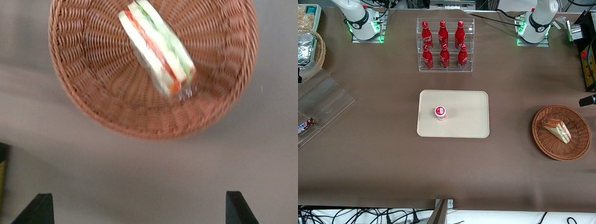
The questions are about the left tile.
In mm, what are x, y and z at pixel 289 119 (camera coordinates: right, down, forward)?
(232, 12, 478)

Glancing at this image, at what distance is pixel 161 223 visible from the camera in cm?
56.7

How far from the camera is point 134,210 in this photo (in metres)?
0.562

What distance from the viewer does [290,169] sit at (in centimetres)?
50.8

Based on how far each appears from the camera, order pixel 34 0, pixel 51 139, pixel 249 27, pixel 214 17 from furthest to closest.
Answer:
pixel 51 139 > pixel 34 0 > pixel 214 17 > pixel 249 27

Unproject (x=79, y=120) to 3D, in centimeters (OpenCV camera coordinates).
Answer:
(-12.0, 1.4, 51.4)

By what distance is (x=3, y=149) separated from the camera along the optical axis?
52.5 centimetres

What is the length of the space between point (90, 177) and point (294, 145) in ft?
1.190

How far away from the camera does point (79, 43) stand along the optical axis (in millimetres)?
455

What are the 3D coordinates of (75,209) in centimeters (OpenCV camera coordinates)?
(-13.7, 18.2, 57.3)

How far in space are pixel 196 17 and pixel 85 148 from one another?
0.960 ft

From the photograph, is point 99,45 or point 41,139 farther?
point 41,139

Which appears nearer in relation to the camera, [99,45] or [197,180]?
[99,45]

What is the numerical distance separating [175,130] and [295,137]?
0.689ft

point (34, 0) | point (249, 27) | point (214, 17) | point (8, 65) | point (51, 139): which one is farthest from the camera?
point (51, 139)

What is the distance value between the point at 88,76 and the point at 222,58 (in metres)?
0.212

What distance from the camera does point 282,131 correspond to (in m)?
0.486

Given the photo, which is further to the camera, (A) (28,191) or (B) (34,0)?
(A) (28,191)

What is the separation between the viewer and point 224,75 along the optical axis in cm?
43.6

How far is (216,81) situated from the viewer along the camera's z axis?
17.56 inches

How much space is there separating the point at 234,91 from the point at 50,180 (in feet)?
1.216

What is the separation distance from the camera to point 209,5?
419mm

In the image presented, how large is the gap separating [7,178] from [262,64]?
500 millimetres
